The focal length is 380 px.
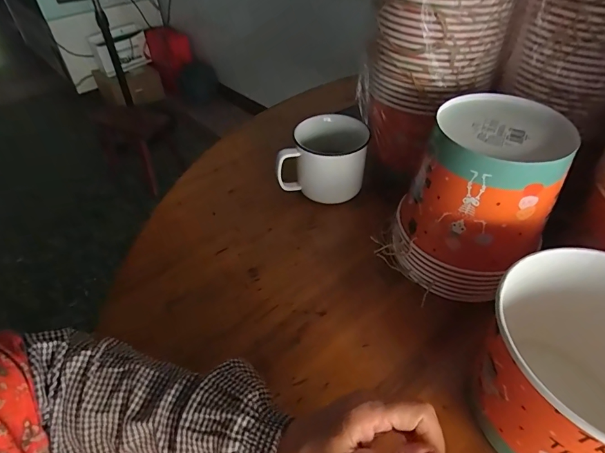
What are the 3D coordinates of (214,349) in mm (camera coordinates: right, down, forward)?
(-93, 129, 405)

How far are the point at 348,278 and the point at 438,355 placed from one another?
13.3cm

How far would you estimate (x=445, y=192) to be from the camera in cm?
38.2

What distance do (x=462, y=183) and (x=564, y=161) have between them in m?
0.08

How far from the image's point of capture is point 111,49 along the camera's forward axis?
2.21 metres

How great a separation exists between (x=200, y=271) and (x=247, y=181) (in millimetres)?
185

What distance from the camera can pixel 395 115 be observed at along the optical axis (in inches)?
20.21

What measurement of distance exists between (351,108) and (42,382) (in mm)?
644

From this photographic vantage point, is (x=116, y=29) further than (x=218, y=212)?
Yes

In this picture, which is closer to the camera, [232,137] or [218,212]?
[218,212]

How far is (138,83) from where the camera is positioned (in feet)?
7.72

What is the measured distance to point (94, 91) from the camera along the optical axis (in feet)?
7.83

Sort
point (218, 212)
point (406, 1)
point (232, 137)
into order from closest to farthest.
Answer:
point (406, 1)
point (218, 212)
point (232, 137)

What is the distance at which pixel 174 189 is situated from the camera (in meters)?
0.60

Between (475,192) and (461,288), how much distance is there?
0.12 m

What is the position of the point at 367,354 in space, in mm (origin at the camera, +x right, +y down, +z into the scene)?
(68, 135, 405)

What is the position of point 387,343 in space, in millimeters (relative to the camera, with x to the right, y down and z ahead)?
(91, 126, 412)

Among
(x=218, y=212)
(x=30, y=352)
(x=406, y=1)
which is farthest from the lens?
(x=218, y=212)

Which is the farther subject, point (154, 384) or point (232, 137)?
point (232, 137)

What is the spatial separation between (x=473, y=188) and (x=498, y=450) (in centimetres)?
23.0

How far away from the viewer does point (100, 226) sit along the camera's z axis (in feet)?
5.31

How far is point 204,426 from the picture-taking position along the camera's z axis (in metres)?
0.28

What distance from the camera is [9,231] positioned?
1643 mm
